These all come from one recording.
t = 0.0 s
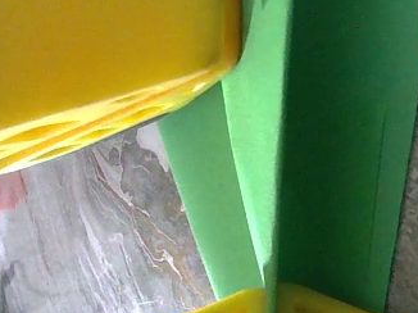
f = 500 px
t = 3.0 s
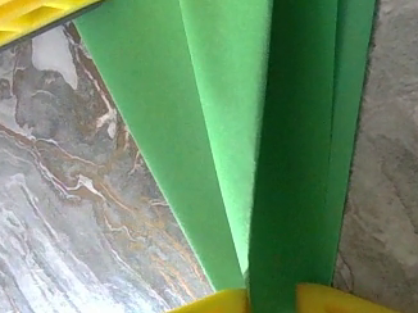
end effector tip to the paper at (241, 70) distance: 2 inches.
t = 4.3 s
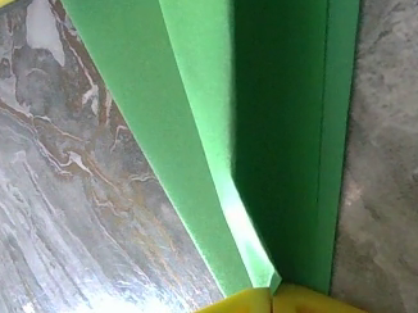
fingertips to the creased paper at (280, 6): 2 inches.
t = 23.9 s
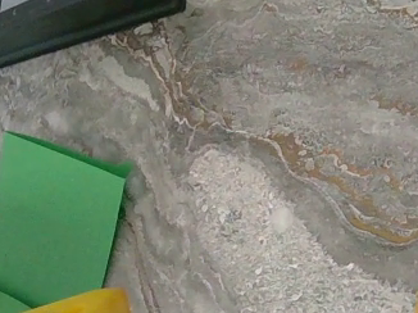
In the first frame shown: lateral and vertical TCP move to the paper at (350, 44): 0 inches to the right, then 2 inches up.
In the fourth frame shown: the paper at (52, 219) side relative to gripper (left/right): Left.
